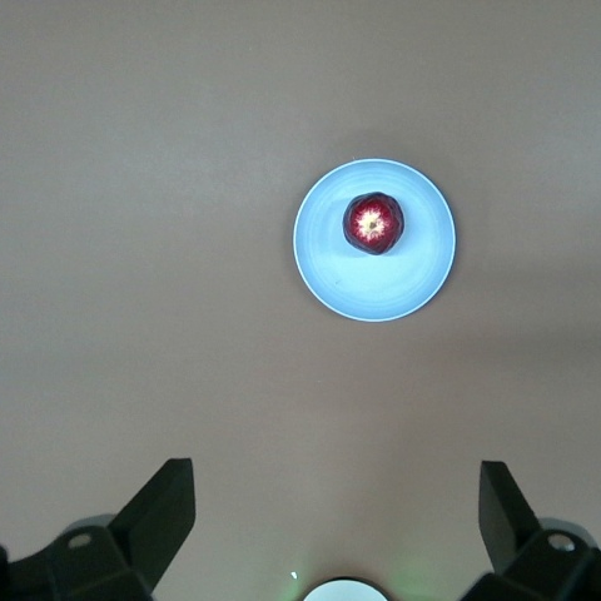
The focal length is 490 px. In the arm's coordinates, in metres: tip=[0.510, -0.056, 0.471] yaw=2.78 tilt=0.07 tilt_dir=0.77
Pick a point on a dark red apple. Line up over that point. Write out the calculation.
Dark red apple: at (374, 224)
Going straight down, the gripper lands at: (370, 298)
Error right in the picture ≈ 0.007 m
Error up in the picture ≈ 0.094 m
Picture right, in the arm's axes = (cos(yaw), sin(yaw)) = (cos(2.78), sin(2.78)) = (-0.935, 0.354)
Picture up, in the arm's axes = (-sin(yaw), cos(yaw)) = (-0.354, -0.935)
Move = error right × picture right + error up × picture up = 0.007 × (-0.935, 0.354) + 0.094 × (-0.354, -0.935) = (-0.040, -0.085) m
Target = tip + move = (0.510, -0.056) + (-0.040, -0.085) = (0.470, -0.141) m
Distance to move = √((-0.040)² + (-0.085)²) = 0.094 m
Lined up to begin with (within 0.02 m)? 0.094 ≥ 0.02, so no
